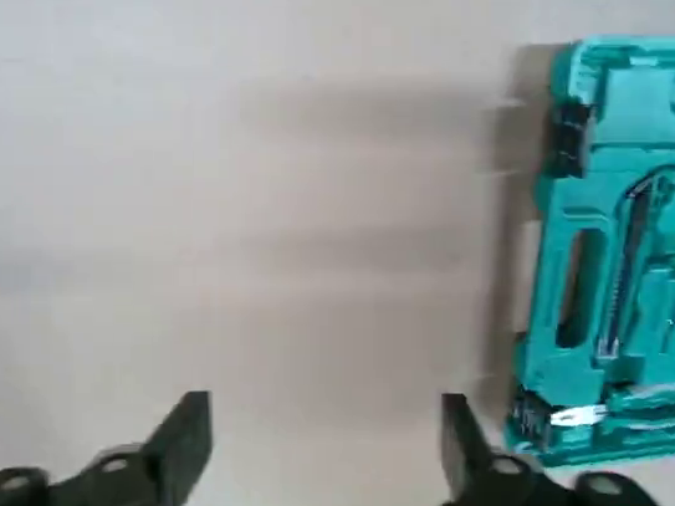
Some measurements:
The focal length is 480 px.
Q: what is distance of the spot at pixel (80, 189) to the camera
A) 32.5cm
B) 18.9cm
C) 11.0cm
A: A
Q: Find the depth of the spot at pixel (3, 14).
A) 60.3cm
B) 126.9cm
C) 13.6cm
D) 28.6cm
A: D
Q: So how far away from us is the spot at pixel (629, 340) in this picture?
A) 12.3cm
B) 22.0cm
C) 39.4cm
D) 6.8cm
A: C
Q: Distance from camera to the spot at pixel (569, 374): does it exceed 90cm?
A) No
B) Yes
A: A
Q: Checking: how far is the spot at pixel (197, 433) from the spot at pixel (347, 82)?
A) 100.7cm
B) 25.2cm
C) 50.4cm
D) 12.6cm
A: B
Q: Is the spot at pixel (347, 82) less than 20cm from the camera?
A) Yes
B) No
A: B
